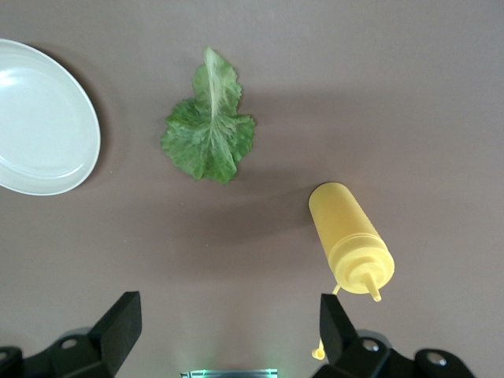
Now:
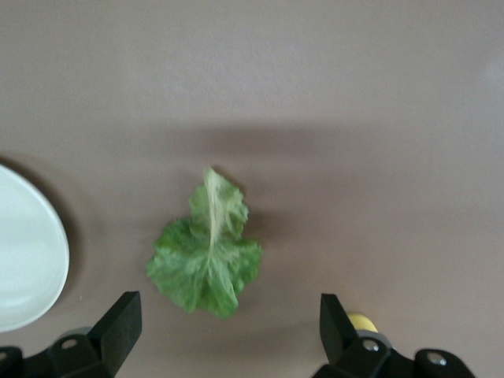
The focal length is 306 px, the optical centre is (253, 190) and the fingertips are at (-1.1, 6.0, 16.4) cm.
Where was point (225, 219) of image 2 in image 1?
[222, 94]
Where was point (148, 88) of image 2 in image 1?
out of view
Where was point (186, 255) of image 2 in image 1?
[192, 128]
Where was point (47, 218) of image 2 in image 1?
[82, 103]
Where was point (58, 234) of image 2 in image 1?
[91, 117]
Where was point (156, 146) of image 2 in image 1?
[163, 33]
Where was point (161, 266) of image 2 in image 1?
[173, 139]
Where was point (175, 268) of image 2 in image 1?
[184, 140]
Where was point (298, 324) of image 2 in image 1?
[288, 191]
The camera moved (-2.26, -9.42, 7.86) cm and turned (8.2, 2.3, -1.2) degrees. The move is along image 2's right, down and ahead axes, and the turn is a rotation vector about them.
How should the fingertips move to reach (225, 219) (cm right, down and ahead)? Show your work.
Same point in image 1: (222, 94)
Lens distortion: small
With the camera's turn undone = (222, 94) rotated by (-8.2, -2.3, 1.2) degrees = (212, 139)
Parallax in y = 139 - 219 = -80 px
Pixels from centre = 139 - 190 = -51 px
Depth = (focal length * move down - pixels from centre * move ahead) / parallax = (306 * (-9.42) - (-51) * 7.86) / (-80) = (-2882.52 - (-400.86)) / (-80) = -2481.66 / (-80) = 31.0 cm
Right of the camera = (x - centre x) * depth / focal length = (225 - 253) * 31.0 / 306 = -2.8 cm
Down from the camera = (y - centre y) * depth / focal length = (219 - 190) * 31.0 / 306 = 2.9 cm
From the fingertips = (right, down, depth) - fingertips = (-2.8, 2.9, 31.0) - (-1.1, 6.0, 16.4) = (-1.7, -3.1, 14.6) cm
Between the fingers? no
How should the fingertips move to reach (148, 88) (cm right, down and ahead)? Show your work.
Same point in image 1: out of view, so can't triangulate
Depth by eye: about 29.1 cm
Right of the camera: about -10.1 cm
Down from the camera: about -9.8 cm
From the fingertips = (right, down, depth) - fingertips = (-10.1, -9.8, 29.1) - (-1.1, 6.0, 16.4) = (-9.0, -15.8, 12.7) cm
Between the fingers? no
